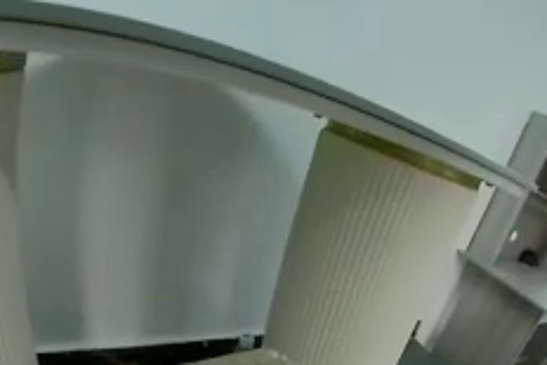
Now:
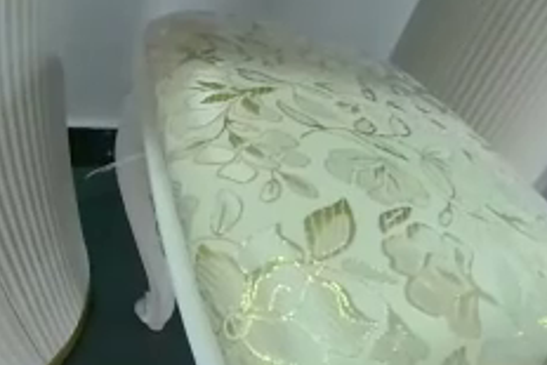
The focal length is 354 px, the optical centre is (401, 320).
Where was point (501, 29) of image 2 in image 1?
[337, 278]
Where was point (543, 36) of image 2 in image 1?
[368, 277]
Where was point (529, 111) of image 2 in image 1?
[376, 324]
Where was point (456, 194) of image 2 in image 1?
out of view
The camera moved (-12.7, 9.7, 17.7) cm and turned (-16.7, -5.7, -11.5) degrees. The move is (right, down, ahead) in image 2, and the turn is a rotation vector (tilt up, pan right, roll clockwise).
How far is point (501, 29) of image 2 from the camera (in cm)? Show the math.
Match in image 1: (337, 278)
Lens distortion: too large to triangulate
Estimated depth ~ 32.5 cm
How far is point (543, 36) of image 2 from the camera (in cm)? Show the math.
Match in image 1: (368, 277)
Lens distortion: too large to triangulate
Estimated depth ~ 31.8 cm
